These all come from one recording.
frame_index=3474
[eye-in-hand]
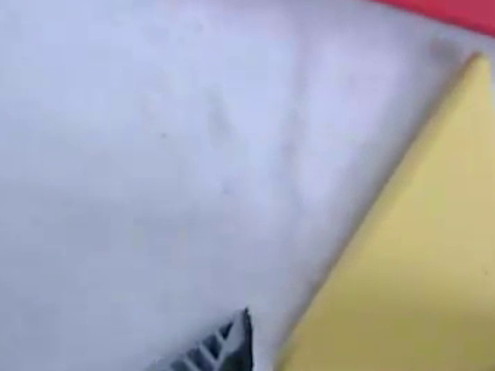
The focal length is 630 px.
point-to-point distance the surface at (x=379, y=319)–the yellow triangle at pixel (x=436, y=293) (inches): 0.5
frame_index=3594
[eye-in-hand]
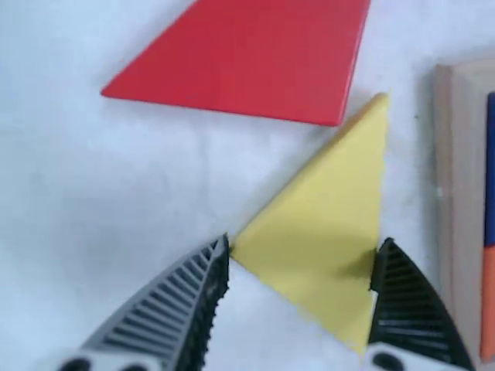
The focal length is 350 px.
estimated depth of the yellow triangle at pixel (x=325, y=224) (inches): 4.6
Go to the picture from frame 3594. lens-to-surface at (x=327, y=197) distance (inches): 4.4
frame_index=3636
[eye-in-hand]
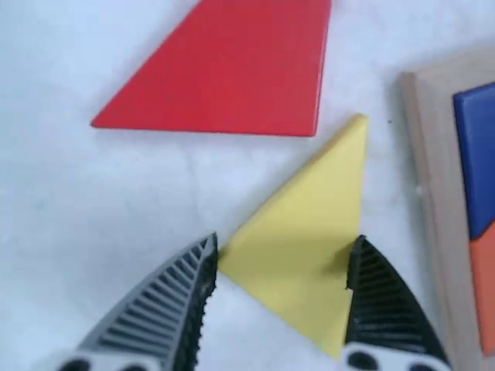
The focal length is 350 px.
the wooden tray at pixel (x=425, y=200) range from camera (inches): 4.7
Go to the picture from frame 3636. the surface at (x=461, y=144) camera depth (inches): 4.3
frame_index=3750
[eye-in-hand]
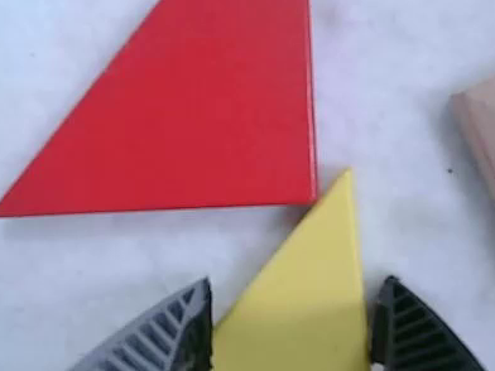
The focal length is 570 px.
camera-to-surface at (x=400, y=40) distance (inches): 4.6
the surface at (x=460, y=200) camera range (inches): 4.6
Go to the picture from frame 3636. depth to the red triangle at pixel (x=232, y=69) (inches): 4.1
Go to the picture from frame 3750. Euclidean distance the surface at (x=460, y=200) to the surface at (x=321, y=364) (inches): 1.8
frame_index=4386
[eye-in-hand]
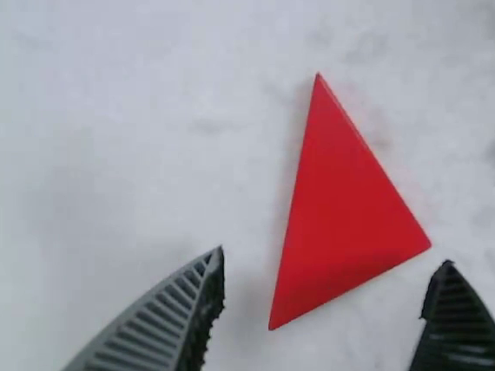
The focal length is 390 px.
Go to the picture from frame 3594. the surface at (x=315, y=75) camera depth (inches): 3.9
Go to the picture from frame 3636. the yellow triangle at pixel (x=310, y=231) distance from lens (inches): 4.6
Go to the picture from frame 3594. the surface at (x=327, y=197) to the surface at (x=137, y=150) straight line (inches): 2.5
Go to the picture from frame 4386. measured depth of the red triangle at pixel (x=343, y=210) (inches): 5.4
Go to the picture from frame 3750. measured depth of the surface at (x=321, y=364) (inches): 4.7
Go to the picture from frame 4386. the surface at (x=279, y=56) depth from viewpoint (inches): 5.3
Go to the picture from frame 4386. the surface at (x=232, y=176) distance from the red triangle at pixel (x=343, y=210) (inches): 1.7
